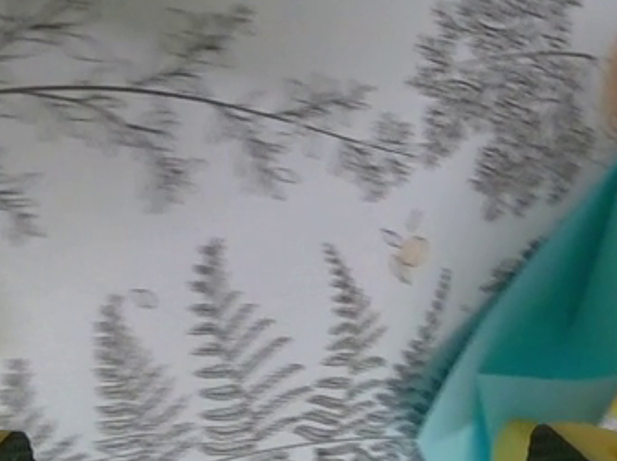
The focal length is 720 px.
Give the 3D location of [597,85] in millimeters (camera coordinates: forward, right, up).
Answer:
(185, 74, 37)

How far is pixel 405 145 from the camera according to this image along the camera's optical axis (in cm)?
14.7

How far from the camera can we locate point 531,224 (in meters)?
0.19

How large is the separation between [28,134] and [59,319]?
0.104 feet

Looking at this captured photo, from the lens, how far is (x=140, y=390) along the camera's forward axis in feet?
0.42

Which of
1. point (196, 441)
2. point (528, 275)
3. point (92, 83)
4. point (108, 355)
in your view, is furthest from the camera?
point (528, 275)

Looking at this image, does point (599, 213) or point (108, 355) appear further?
point (599, 213)

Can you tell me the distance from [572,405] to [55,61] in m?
0.16

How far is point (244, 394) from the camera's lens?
5.80 inches

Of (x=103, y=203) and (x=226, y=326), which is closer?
(x=103, y=203)

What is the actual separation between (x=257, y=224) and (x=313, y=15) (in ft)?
0.12

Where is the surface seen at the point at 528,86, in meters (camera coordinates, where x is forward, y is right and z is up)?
(0.166, 0.051, 0.033)

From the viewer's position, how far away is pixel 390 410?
187 millimetres

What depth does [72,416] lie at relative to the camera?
121 millimetres

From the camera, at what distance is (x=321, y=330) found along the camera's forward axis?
0.15 metres

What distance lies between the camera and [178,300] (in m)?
0.12

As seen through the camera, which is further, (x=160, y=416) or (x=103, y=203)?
(x=160, y=416)

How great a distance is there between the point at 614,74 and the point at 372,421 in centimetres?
10.9

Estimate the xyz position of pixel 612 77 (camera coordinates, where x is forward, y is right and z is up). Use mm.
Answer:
(188, 79, 40)

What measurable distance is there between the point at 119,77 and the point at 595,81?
0.13m

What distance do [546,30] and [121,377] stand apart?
0.386 ft

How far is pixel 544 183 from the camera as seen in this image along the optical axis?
18.8cm

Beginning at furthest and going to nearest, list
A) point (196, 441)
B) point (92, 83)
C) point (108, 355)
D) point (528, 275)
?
point (528, 275) > point (196, 441) > point (108, 355) > point (92, 83)
